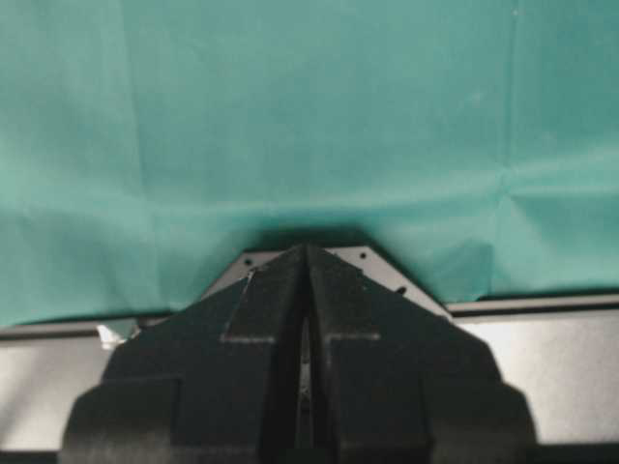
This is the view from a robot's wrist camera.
farther one between the surface at x=222, y=164 and the surface at x=186, y=378 = the surface at x=222, y=164
farther one between the surface at x=418, y=83 and the surface at x=242, y=301 = the surface at x=418, y=83
farther one between the surface at x=551, y=370 and the surface at x=415, y=59 = the surface at x=551, y=370
depth reading for the surface at x=508, y=43 = 39.2 cm
